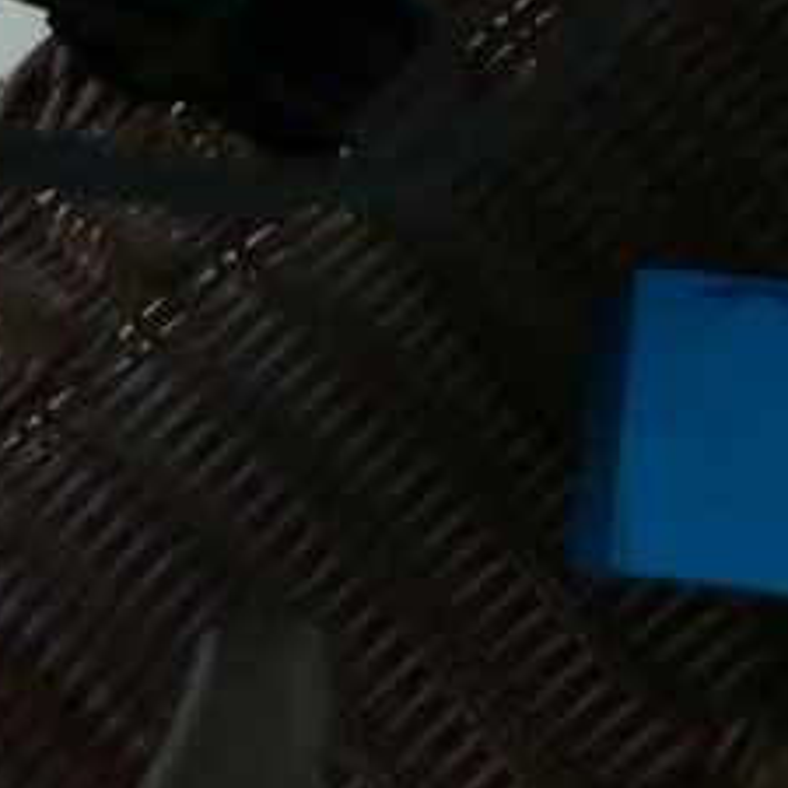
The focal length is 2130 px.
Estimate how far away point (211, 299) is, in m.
0.407
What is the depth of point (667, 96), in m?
0.416
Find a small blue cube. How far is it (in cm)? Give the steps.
Position in the image: (768, 418)
Edges: (750, 589), (785, 287)
Size in the image = √((785 − 750)² + (589 − 287)²) = 304 px
True size ≈ 4.8 cm
Distance from the camera = focal length × true size ÷ size in the image = 2130 × 4.8 ÷ 304 = 33.6 cm
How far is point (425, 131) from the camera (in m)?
0.334
